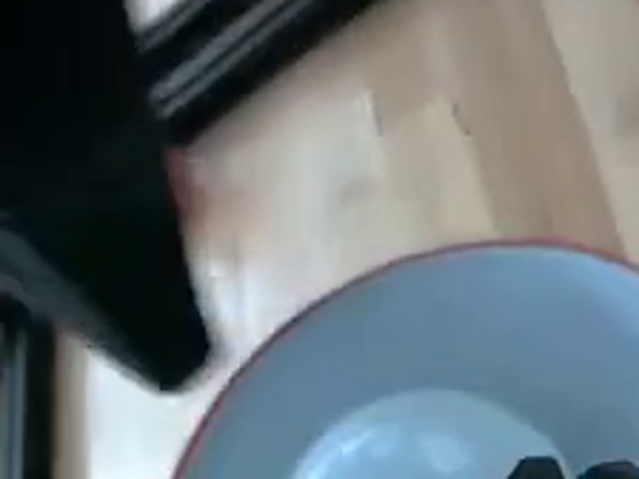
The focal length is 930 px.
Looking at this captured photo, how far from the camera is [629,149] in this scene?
12.09 inches

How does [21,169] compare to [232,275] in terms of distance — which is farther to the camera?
[232,275]

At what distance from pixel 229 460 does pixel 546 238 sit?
0.570 feet

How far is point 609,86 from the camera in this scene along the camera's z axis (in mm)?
323

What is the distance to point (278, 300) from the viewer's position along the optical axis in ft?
1.34

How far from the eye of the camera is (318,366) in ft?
0.58

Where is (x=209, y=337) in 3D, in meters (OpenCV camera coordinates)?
(-0.018, 0.017, 0.157)

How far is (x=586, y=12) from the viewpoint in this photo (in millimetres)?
342

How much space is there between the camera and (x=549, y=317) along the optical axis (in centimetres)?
15.6

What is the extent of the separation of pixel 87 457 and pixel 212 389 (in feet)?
0.31

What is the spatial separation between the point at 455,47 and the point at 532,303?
247mm

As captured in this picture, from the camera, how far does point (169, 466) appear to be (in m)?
0.42

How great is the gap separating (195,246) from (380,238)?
12.2cm

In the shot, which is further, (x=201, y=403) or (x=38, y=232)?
(x=201, y=403)

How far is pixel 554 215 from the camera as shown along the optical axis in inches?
12.54

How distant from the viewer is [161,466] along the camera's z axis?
1.392ft

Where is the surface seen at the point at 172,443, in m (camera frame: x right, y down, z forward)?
(-0.064, 0.092, 0.424)

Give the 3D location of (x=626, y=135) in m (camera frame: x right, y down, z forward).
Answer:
(0.105, -0.036, 0.309)

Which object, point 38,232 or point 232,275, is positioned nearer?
point 38,232

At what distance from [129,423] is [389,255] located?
16.5 centimetres

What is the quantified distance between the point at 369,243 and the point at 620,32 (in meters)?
0.13
